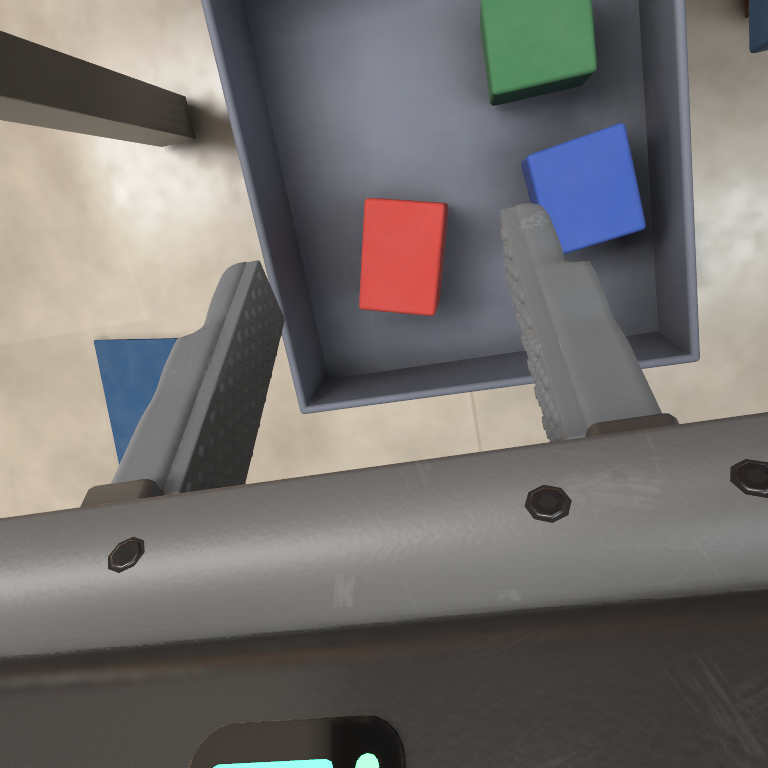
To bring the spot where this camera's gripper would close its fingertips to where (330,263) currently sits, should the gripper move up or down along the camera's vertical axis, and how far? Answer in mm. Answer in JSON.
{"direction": "up", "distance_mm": 33}

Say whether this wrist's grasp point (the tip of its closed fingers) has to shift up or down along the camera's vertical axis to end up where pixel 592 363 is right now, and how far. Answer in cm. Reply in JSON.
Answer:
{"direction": "down", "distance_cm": 2.7}

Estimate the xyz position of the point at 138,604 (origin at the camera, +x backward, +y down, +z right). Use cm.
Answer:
(-6.5, 2.5, -2.8)

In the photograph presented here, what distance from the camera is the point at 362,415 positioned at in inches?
44.85

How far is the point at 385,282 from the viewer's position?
26.5 cm

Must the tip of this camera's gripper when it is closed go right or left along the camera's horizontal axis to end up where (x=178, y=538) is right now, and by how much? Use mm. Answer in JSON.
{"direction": "left", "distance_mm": 25}

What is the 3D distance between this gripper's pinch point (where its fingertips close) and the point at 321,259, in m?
0.159

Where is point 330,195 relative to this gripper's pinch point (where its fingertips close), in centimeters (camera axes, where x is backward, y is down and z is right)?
(-14.1, -6.5, -2.7)

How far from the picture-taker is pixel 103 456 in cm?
125.7

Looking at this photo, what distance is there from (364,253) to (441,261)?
0.036m

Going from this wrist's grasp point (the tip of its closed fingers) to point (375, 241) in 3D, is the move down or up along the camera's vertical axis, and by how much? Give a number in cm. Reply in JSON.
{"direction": "up", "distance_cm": 3.4}

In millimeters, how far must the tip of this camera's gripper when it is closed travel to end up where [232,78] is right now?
150

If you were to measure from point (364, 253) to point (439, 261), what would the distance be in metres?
0.034

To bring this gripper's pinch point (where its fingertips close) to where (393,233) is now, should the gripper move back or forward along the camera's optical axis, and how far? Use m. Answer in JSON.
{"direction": "forward", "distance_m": 0.107}

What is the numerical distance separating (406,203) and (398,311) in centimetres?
4.8

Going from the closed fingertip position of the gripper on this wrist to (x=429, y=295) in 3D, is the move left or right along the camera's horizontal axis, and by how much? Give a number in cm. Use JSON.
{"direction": "right", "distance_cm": 2.1}

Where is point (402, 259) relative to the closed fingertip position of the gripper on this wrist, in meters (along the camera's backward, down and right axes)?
(-0.110, -0.026, 0.008)

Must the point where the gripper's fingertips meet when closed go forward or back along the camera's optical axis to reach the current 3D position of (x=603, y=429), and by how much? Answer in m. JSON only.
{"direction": "back", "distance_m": 0.070}

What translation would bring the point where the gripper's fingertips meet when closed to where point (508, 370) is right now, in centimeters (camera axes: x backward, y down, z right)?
(-12.2, 2.4, 5.8)

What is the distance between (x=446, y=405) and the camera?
3.634ft
